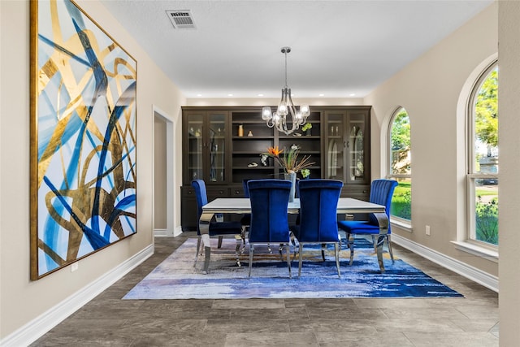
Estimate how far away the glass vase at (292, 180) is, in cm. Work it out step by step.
Edge pixels: (290, 171), (291, 202)
Real span ≈ 37.9 cm
Apparent span = √((291 - 290)² + (202 - 171)²) = 31 px
Focal length ≈ 330 px
Depth = focal length · real span / apparent span = 330 · 37.9 / 31 = 403.5 cm
